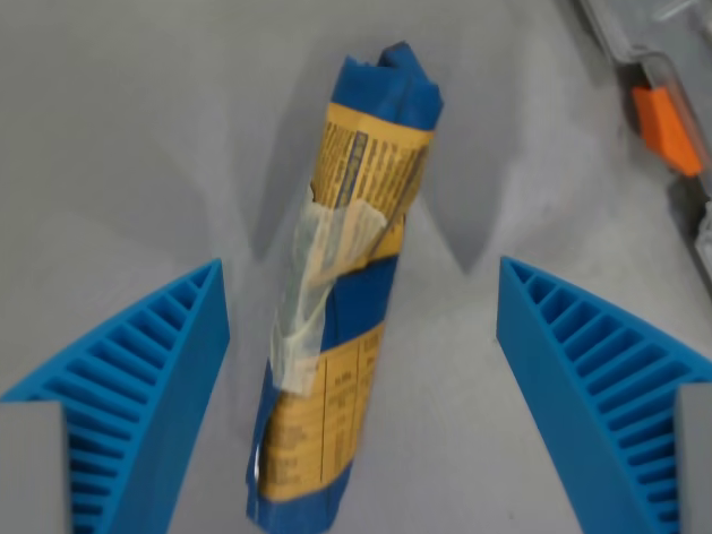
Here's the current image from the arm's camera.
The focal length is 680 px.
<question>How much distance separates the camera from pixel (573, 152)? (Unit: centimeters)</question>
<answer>about 20.7cm</answer>
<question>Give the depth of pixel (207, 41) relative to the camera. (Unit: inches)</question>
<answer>about 7.6in</answer>
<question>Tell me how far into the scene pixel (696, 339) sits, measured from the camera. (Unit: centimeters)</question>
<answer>about 22.9cm</answer>
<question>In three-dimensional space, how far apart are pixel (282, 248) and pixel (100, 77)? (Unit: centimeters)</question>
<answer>about 7.1cm</answer>
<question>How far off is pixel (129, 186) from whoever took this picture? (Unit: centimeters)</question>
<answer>about 20.8cm</answer>
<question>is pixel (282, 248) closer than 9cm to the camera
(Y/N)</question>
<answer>N</answer>
